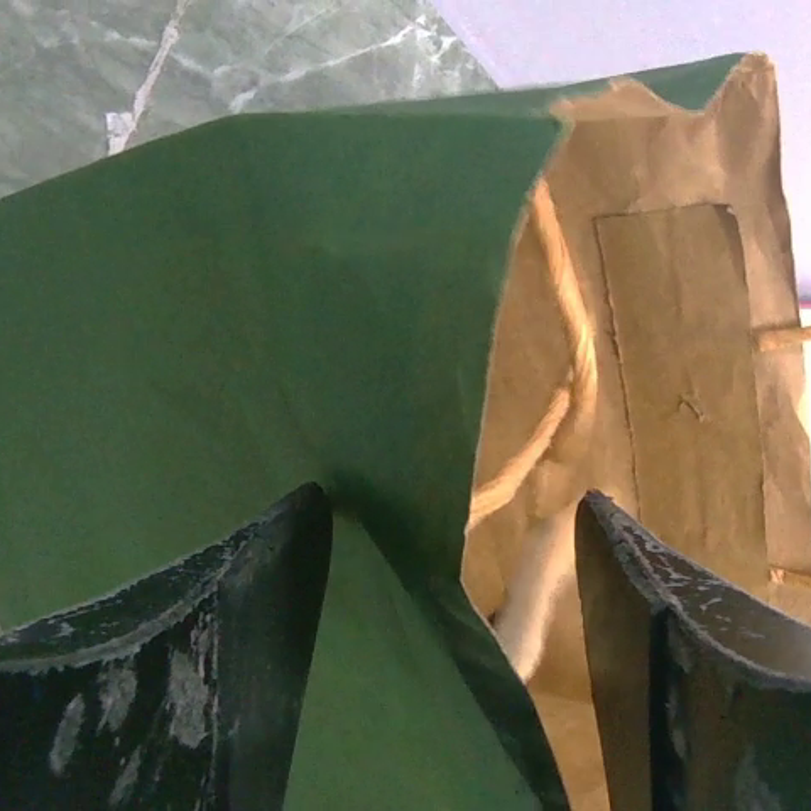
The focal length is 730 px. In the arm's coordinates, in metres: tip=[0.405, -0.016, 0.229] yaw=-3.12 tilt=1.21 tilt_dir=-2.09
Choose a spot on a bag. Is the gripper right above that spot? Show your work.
Bag: at (188, 338)
Spot straight below the gripper: (4, 464)
Offset right in the image ≈ -0.025 m, after correcting for the viewing angle (in raw pixels, the point is right of the landing spot)
Offset up in the image ≈ 0.033 m
Image right, in the arm's axes = (cos(yaw), sin(yaw)) = (cos(-3.12), sin(-3.12)) = (-1.000, -0.022)
Image up, in the arm's axes = (-sin(yaw), cos(yaw)) = (0.022, -1.000)
Move = offset right · image right + offset up · image up = -0.025 · (-1.000, -0.022) + 0.033 · (0.022, -1.000) = (0.026, -0.032) m
New position = tip + move = (0.405, -0.016) + (0.026, -0.032) = (0.431, -0.048) m
Distance to move = √(0.026² + (-0.032)²) = 0.041 m
Lined up (within 0.02 m)? 0.041 ≥ 0.02, so no
